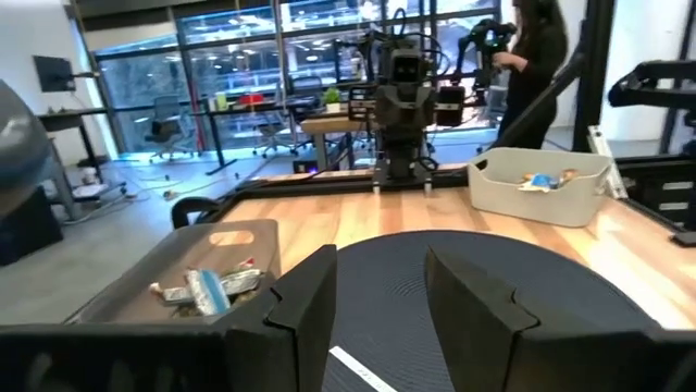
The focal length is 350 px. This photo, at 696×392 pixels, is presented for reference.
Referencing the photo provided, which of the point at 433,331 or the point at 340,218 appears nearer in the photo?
the point at 433,331

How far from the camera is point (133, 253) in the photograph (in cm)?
250.8

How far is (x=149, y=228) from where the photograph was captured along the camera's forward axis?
2.936 m

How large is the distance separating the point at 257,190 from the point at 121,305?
44.4 cm

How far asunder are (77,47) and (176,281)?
475.5cm

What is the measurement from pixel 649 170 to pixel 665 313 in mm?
476

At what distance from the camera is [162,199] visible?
3617 millimetres

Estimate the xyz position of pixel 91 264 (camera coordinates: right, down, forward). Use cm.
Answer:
(-178.0, 44.4, 240.1)

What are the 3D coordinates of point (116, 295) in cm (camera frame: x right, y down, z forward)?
(-26.4, 10.9, 39.5)

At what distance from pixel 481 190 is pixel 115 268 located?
8.250 feet

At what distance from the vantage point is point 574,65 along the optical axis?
64.2 cm

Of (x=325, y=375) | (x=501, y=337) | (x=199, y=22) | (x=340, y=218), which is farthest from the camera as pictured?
(x=199, y=22)

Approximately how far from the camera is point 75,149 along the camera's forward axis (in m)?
3.552

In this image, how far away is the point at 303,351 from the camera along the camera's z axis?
0.207 ft

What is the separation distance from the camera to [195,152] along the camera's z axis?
463.9cm

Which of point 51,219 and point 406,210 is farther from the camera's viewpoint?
point 51,219

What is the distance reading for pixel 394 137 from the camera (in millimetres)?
716
